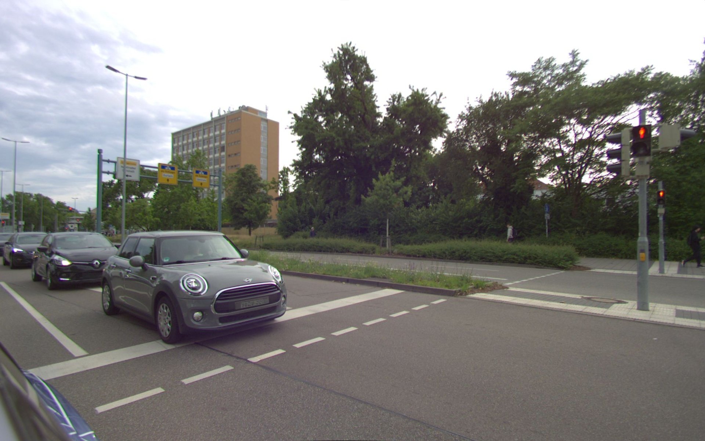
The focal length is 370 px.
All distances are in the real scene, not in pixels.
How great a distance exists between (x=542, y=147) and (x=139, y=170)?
31.1 metres

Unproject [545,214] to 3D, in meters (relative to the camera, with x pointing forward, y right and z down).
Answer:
(23.47, 12.73, -0.33)

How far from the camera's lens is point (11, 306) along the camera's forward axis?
714cm

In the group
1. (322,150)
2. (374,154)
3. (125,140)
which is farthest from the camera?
(322,150)

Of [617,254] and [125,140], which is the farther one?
[125,140]

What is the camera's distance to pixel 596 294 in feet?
26.1

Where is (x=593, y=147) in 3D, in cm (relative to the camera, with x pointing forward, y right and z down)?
(2393, 1608, -457)

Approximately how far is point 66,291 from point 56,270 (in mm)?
611

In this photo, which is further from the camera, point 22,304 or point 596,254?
point 596,254

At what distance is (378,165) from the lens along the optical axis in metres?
34.0

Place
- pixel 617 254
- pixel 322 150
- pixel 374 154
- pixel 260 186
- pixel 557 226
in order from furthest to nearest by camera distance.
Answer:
pixel 260 186 → pixel 322 150 → pixel 374 154 → pixel 557 226 → pixel 617 254

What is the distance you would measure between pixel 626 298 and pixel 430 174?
144 feet

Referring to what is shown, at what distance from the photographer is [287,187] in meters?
58.5

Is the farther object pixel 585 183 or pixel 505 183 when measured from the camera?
pixel 505 183

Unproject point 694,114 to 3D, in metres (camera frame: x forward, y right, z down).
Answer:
(25.99, 24.67, -7.20)

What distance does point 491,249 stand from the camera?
58.6 ft

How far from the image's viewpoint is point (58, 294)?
8463 millimetres

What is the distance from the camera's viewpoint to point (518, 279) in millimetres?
11012

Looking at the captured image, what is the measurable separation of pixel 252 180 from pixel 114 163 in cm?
2471

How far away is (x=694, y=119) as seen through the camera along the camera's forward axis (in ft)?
80.6

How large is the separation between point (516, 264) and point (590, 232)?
801 cm

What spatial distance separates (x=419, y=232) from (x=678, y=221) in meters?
15.4

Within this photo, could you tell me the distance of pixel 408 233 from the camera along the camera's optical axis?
28.9 metres
